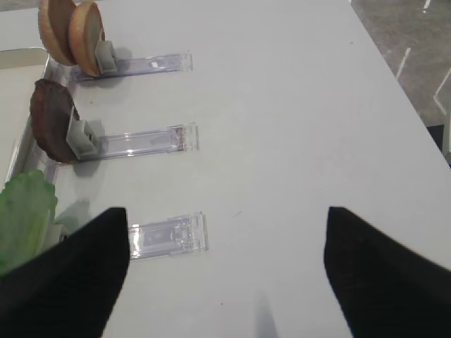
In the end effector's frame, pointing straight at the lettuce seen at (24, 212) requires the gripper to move down.
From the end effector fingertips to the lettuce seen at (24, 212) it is 19.5 centimetres.
